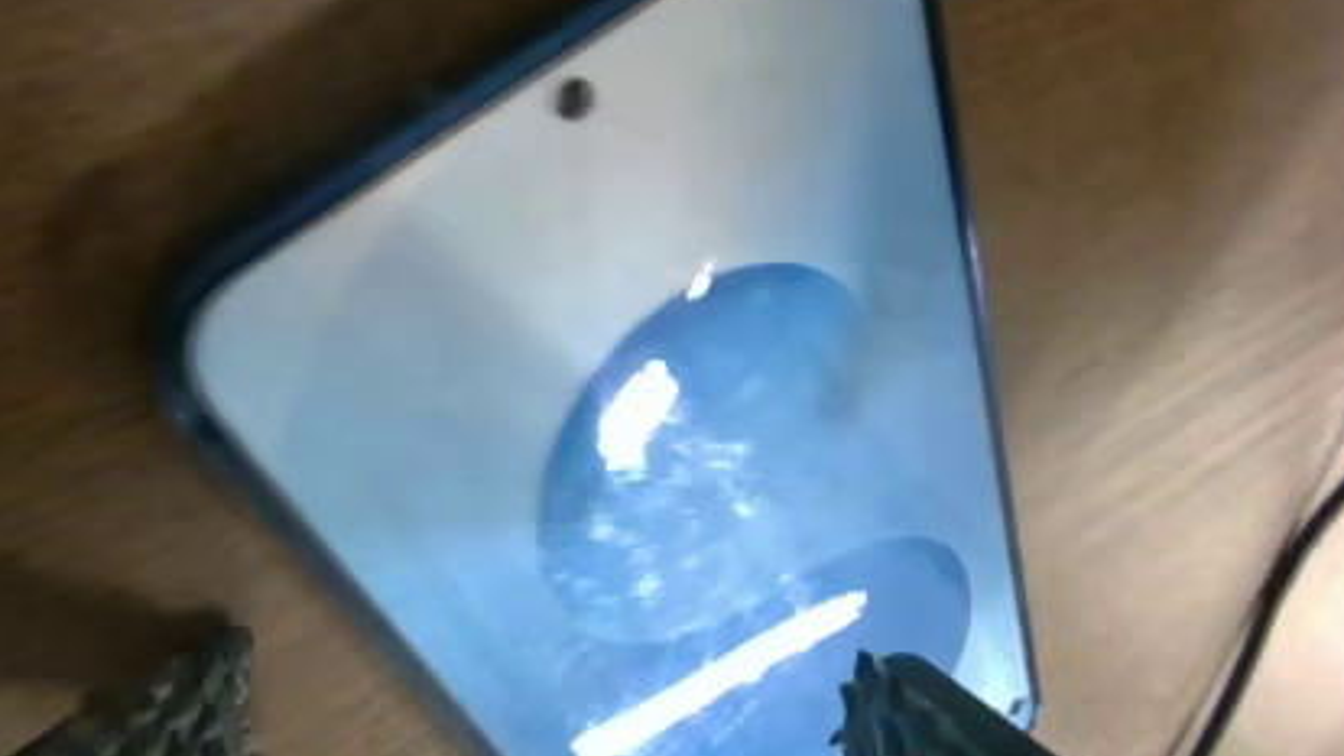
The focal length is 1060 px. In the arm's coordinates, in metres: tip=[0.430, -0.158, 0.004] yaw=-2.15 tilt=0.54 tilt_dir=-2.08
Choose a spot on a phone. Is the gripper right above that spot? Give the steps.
Phone: pixel (579, 365)
Where the gripper would land: (485, 617)
Error right in the image ≈ 0.010 m
Error up in the image ≈ 0.027 m
Image right, in the arm's axes = (cos(yaw), sin(yaw)) = (cos(-2.15), sin(-2.15)) = (-0.547, -0.837)
Image up, in the arm's axes = (-sin(yaw), cos(yaw)) = (0.837, -0.547)
Move = error right * image right + error up * image up = 0.010 * (-0.547, -0.837) + 0.027 * (0.837, -0.547) = (0.017, -0.023) m
New position = tip + move = (0.430, -0.158) + (0.017, -0.023) = (0.447, -0.181) m
Distance to move = sqrt(0.017^2 + (-0.023)^2) = 0.029 m
Lined up (within 0.02 m)? 0.029 >= 0.02, so no
